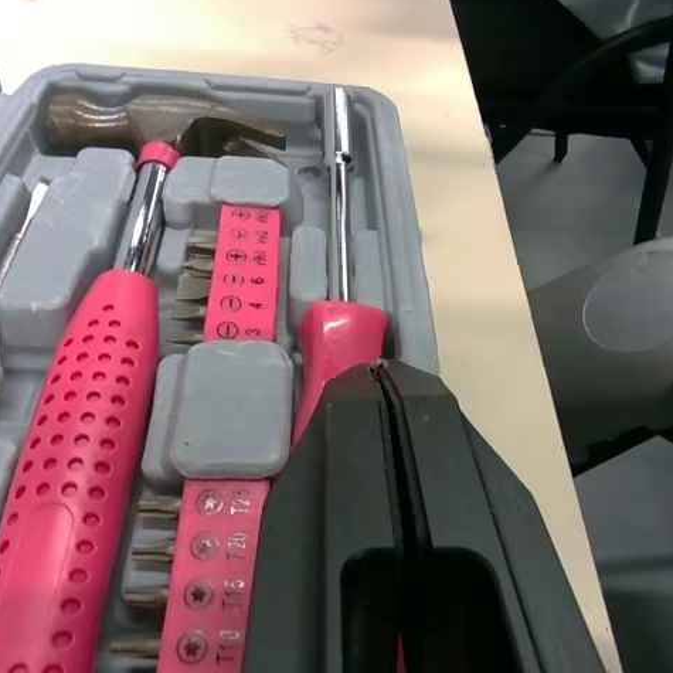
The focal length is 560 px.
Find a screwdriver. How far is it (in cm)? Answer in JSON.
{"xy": [38, 615], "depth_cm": 8.7}
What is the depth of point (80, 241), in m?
0.136
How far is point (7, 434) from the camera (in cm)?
11.4
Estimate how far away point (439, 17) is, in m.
0.282
